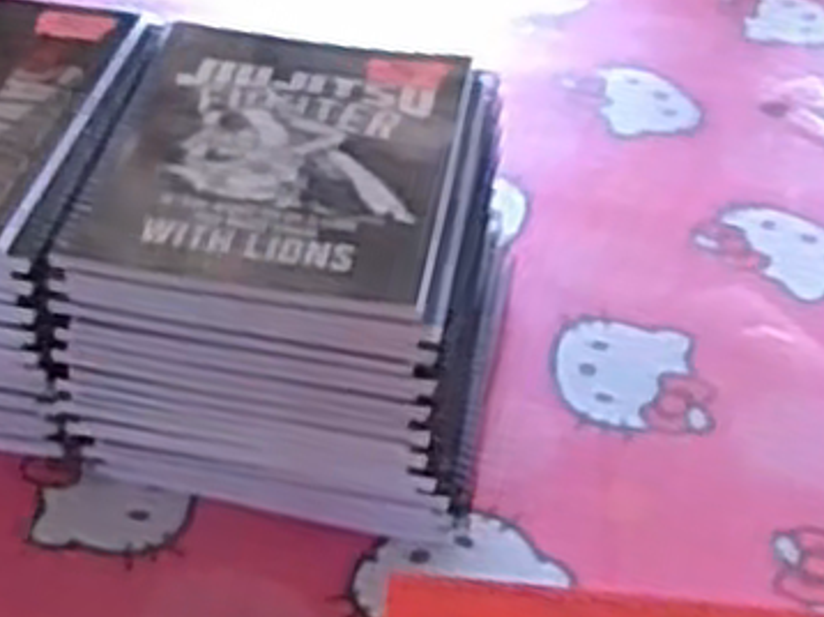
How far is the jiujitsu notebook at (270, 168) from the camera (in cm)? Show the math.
Endpoints: (90, 162), (464, 214)
True size ≈ 16.6 cm
Apparent size = √((464 - 90)² + (214 - 162)²) = 378 px
Focal length ≈ 1620 px
Distance = focal length · true size / apparent size = 1620 · 16.6 / 378 = 71.1 cm
